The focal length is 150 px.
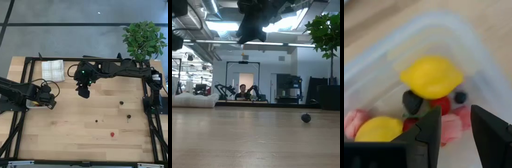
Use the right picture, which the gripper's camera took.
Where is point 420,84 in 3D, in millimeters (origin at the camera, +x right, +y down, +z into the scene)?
(-7, 0, 145)

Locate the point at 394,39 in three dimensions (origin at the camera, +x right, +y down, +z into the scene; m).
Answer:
(-0.038, -0.052, 0.179)

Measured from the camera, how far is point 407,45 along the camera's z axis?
7.03 inches

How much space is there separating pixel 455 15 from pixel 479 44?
4.3cm

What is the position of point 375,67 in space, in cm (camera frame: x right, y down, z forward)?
(-6.1, -1.9, 18.2)

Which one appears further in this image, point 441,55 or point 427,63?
point 441,55

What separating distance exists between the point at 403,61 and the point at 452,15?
79mm

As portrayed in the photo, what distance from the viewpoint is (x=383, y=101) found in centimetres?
18.3

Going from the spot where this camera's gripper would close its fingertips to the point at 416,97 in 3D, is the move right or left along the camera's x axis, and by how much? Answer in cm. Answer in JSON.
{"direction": "left", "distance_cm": 2.9}

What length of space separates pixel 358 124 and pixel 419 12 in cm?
14.0

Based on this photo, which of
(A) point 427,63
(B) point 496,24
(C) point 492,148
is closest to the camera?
(C) point 492,148

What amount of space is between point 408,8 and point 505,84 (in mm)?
146

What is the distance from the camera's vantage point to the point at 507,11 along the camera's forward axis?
0.560ft

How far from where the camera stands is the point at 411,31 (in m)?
0.177

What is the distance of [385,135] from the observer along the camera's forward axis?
149 mm

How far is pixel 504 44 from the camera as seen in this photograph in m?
0.173

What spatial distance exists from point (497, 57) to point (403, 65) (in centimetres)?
11.2

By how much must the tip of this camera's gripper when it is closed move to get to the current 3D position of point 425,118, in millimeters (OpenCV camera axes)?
(-19, -2, -27)

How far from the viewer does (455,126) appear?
149 millimetres

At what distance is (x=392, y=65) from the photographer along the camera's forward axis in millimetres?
181

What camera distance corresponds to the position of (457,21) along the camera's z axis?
17.4 centimetres

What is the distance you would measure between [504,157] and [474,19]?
0.156 metres

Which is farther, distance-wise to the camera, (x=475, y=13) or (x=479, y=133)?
(x=475, y=13)

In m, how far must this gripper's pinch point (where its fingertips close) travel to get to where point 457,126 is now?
0.048

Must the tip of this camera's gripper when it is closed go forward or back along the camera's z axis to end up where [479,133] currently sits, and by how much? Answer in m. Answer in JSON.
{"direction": "back", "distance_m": 0.023}

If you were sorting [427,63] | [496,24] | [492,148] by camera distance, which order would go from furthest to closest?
[496,24] → [427,63] → [492,148]
